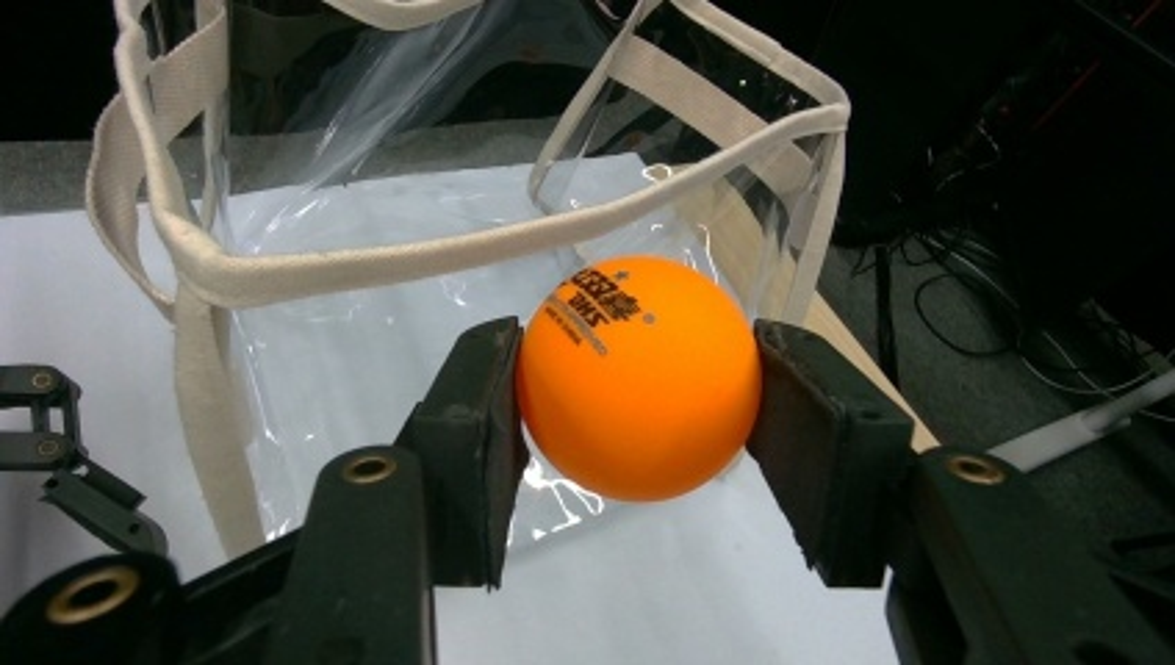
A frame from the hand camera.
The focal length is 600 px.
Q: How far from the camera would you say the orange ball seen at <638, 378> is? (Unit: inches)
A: approx. 2.7 inches
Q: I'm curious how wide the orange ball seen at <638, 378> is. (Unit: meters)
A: approx. 0.032 meters
